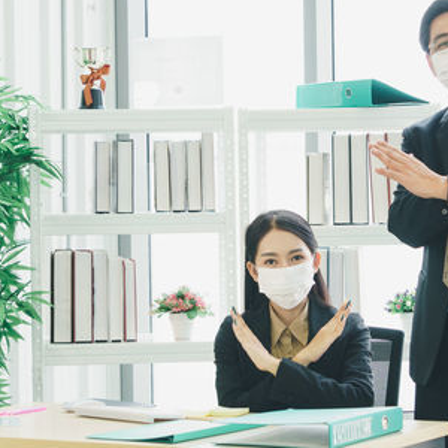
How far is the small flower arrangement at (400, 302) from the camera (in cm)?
329.9
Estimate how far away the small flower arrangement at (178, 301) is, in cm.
328.9
